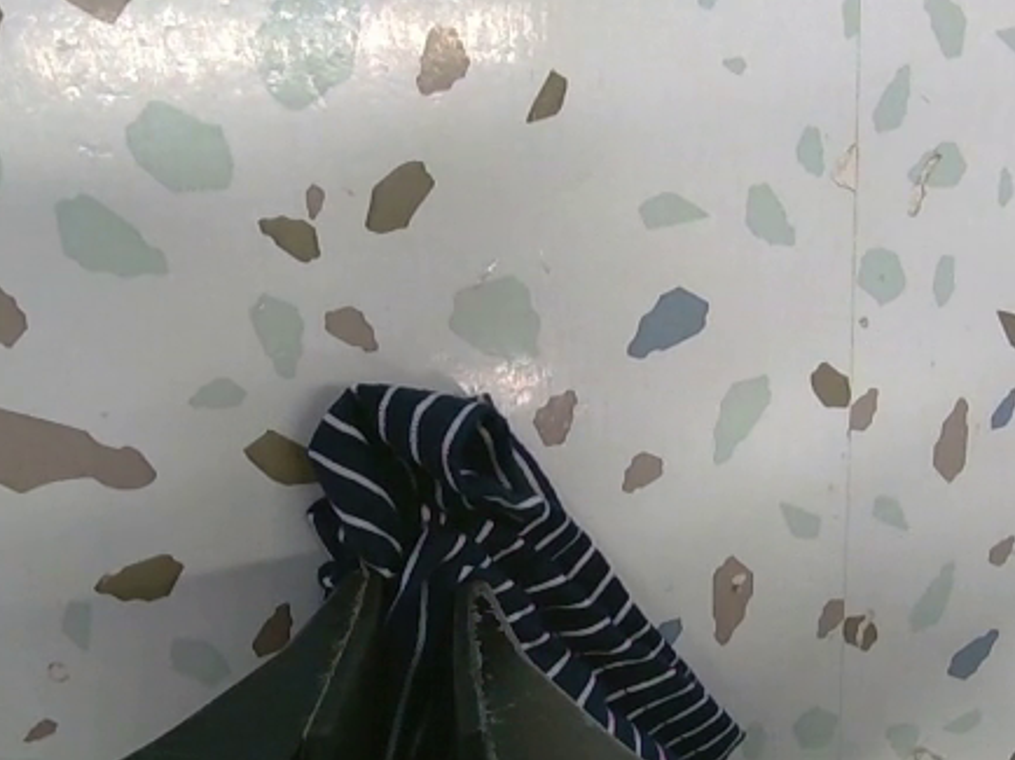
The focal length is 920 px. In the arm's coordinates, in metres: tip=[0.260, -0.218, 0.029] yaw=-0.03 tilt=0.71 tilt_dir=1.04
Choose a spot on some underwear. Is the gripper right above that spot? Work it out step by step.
Underwear: at (489, 522)
Spot straight below the gripper: (418, 599)
Offset right in the picture ≈ 0.014 m
Offset up in the picture ≈ 0.010 m
Picture right, in the arm's axes = (cos(yaw), sin(yaw)) = (cos(-0.03), sin(-0.03)) = (1.000, -0.030)
Picture up, in the arm's axes = (-sin(yaw), cos(yaw)) = (0.030, 1.000)
Move = offset right · picture right + offset up · picture up = 0.014 · (1.000, -0.030) + 0.010 · (0.030, 1.000) = (0.014, 0.010) m
New position = tip + move = (0.260, -0.218) + (0.014, 0.010) = (0.274, -0.208) m
Distance to move = √(0.014² + 0.010²) = 0.017 m
Lined up (within 0.02 m)? 0.017 < 0.02, so yes
